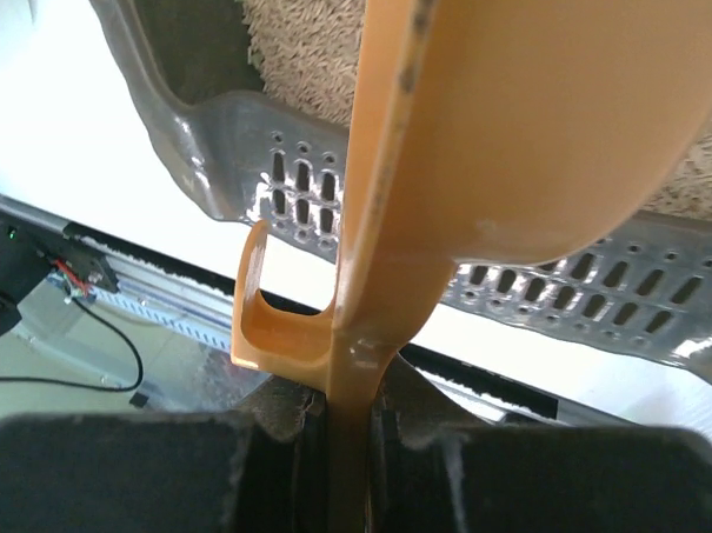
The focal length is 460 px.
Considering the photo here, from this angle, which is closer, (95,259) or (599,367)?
(599,367)

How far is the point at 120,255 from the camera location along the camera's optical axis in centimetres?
44.5

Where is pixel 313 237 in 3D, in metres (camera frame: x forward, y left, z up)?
(0.186, 0.017, 0.012)

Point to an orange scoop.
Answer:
[491,142]

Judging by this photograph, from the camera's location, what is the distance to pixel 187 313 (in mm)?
488

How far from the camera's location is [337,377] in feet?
0.290

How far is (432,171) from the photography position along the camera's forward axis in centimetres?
6.6

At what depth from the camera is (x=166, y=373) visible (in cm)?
71.1

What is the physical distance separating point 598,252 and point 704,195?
0.061m

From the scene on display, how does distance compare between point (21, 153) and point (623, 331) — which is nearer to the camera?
point (623, 331)

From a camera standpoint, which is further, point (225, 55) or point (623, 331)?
point (225, 55)

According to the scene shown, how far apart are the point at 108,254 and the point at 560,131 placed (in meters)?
0.479

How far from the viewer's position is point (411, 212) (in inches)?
2.77

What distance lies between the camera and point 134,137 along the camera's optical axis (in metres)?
0.300

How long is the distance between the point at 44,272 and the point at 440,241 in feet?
1.782

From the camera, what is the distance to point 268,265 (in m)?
0.358

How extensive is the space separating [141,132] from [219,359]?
0.337 metres

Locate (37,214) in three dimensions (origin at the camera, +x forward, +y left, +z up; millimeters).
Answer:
(452, 318, 52)
